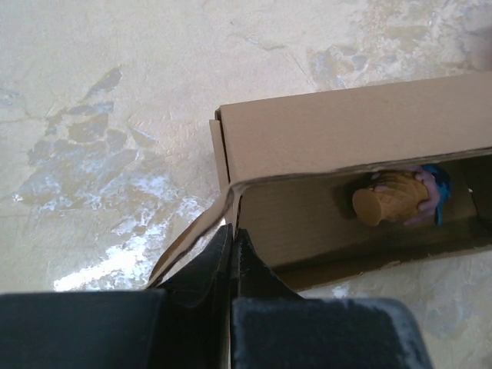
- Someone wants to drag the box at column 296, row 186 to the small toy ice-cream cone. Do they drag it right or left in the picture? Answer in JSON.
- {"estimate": "right"}
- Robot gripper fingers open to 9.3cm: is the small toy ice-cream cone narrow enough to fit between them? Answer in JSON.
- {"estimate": true}
